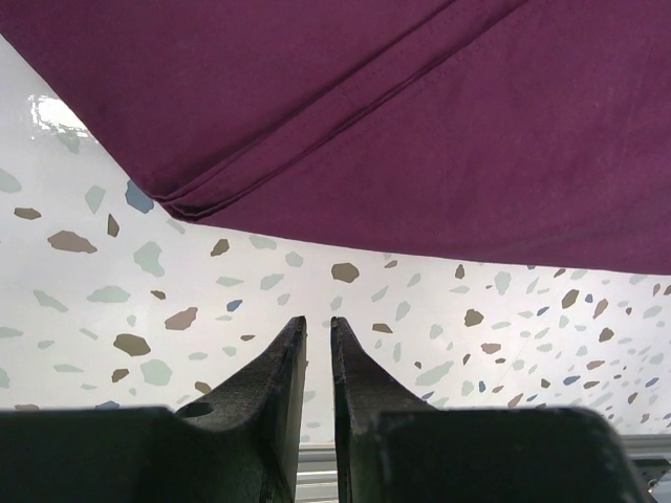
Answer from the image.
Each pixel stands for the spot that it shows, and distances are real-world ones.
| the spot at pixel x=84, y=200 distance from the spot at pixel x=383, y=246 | 6.3 inches |
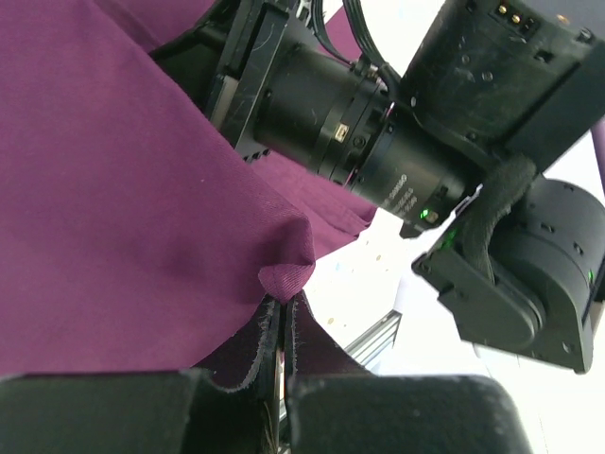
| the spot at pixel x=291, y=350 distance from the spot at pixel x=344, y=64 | 5.7 inches |
